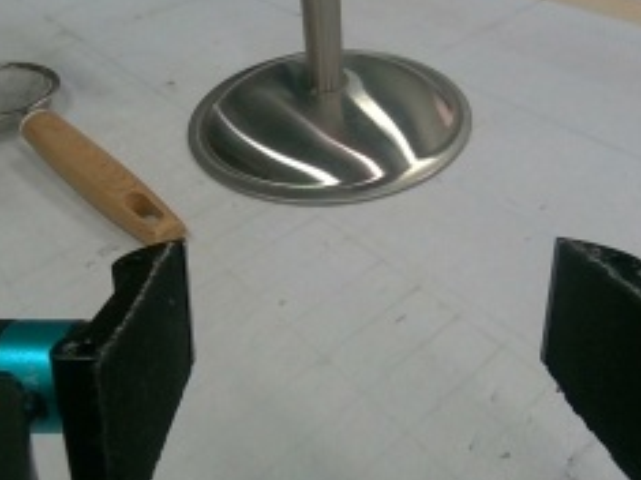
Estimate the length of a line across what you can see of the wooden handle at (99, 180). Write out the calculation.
Real size ≈ 2.2 cm
Opposite edges: (84, 198), (117, 161)
Size in pixels = sqrt((117 - 84)^2 + (198 - 161)^2) = 50 px
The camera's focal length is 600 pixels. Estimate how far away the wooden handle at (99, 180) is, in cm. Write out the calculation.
Depth = focal length * real size / size in pixels = 600 * 2.2 / 50 = 26.4 cm
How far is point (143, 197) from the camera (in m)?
0.258
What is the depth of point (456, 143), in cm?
28.8
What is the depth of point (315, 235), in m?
0.252
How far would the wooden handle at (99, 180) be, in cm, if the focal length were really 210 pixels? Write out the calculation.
Depth = focal length * real size / size in pixels = 210 * 2.2 / 50 = 9.2 cm
